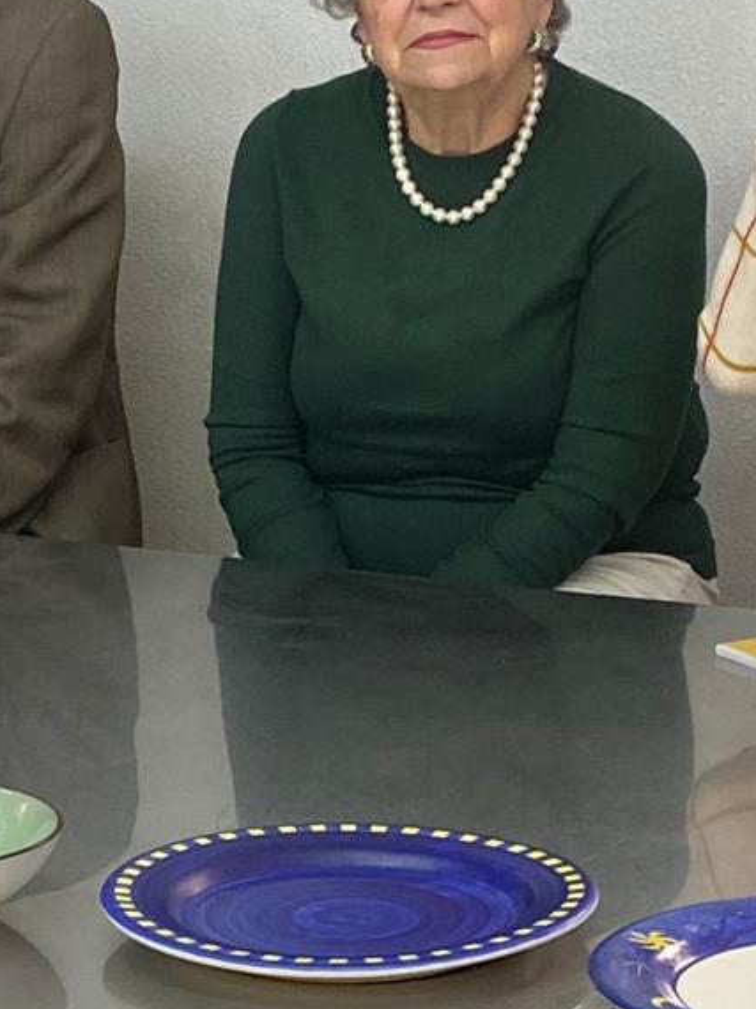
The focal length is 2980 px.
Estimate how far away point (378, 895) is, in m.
1.79
